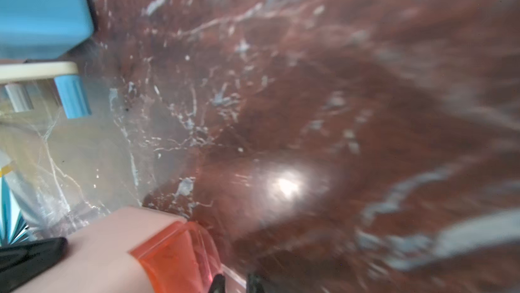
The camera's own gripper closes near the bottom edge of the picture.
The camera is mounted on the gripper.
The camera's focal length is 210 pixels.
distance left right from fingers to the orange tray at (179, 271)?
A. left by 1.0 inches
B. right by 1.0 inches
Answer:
A
